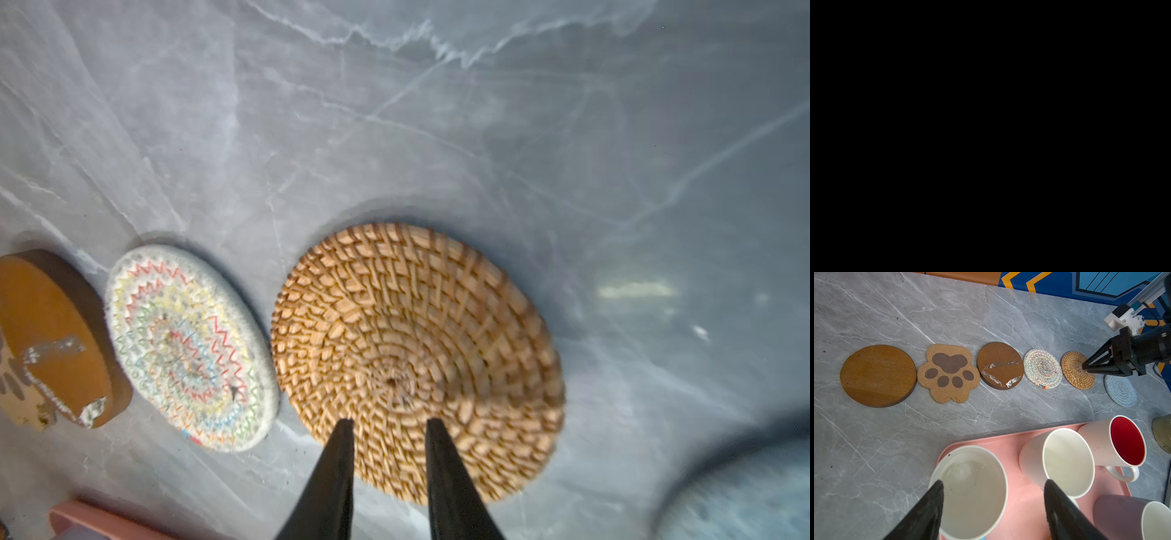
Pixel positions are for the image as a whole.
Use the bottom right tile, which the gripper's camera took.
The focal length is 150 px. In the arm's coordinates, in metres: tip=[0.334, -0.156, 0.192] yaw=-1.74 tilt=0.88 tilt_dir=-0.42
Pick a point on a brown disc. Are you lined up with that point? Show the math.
Brown disc: at (878, 375)
Spot straight below the gripper: (963, 476)
Gap right in the picture ≈ -0.154 m
Gap up in the picture ≈ 0.151 m
Picture right, in the arm's axes = (cos(yaw), sin(yaw)) = (cos(-1.74), sin(-1.74)) = (-0.168, -0.986)
Picture up, in the arm's axes = (-sin(yaw), cos(yaw)) = (0.986, -0.168)
Move = gap right × picture right + gap up × picture up = -0.154 × (-0.168, -0.986) + 0.151 × (0.986, -0.168) = (0.175, 0.126) m
Target = tip + move = (0.334, -0.156) + (0.175, 0.126) = (0.509, -0.030) m
Length of the move = √(0.175² + 0.126²) = 0.216 m
Lined up (within 0.02 m)? 0.216 ≥ 0.02, so no
